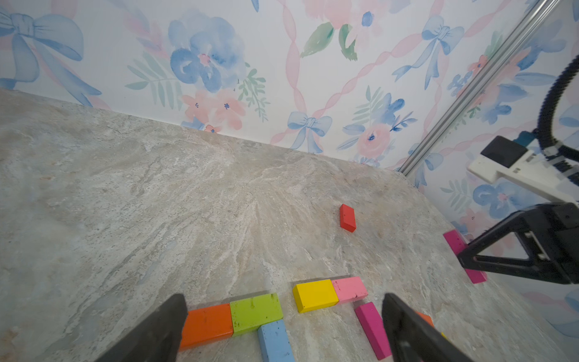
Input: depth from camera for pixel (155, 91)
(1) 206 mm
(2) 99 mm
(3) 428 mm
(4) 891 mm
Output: (3) 428 mm
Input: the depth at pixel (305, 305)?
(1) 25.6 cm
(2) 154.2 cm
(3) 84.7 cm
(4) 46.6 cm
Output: (1) 25.6 cm
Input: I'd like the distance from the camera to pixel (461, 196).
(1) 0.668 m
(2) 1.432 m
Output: (1) 0.668 m
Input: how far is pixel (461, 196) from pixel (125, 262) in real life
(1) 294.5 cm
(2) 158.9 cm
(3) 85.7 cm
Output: (3) 85.7 cm
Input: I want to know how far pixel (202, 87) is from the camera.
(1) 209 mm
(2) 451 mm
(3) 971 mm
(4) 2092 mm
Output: (2) 451 mm
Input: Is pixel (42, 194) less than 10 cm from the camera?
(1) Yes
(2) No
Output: (2) No
